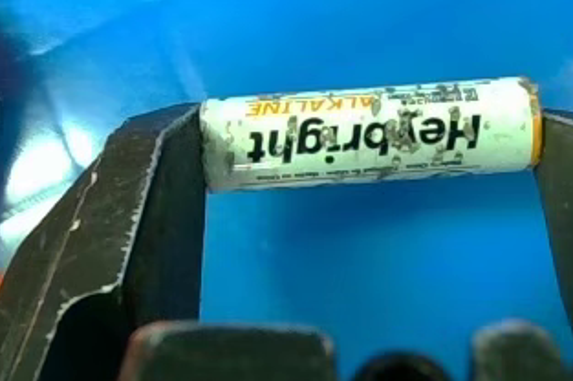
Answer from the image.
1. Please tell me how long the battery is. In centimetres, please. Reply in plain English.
Judging from the image, the battery is about 4.9cm long.
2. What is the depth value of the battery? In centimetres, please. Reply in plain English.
From where the picture was taken, the battery is about 10.5cm away.
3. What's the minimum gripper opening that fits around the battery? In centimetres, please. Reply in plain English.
The breadth of the battery is about 1.3cm.
